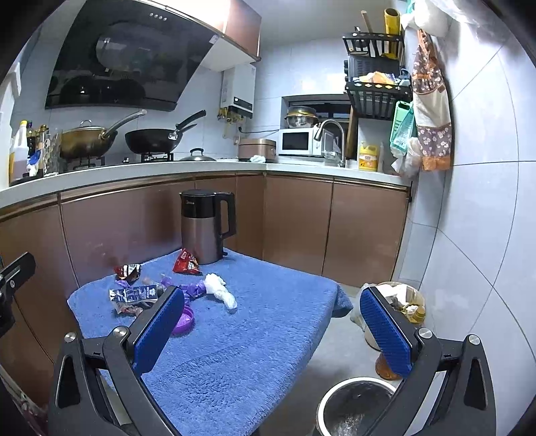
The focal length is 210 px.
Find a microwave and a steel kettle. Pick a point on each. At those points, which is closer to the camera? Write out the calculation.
Microwave: at (296, 141), depth: about 167.3 cm
Steel kettle: at (201, 233), depth: about 64.5 cm
Compare the depths: 64.5 < 167.3
Closer to the camera: steel kettle
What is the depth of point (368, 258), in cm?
112.8
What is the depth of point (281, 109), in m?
1.688
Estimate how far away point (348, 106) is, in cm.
153.9
